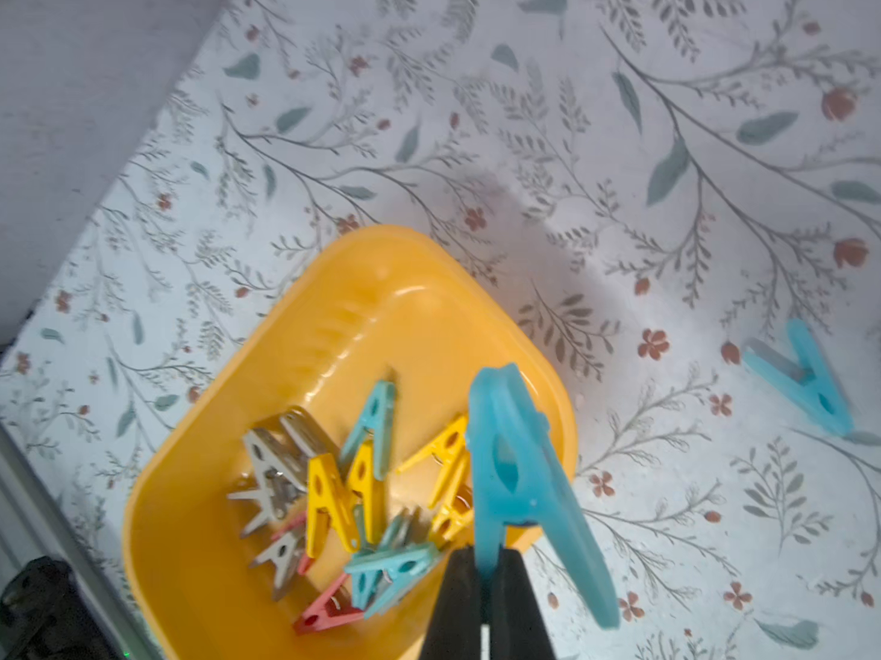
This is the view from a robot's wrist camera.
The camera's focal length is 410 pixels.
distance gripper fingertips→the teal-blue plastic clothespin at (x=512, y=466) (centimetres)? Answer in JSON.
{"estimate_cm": 2.7}
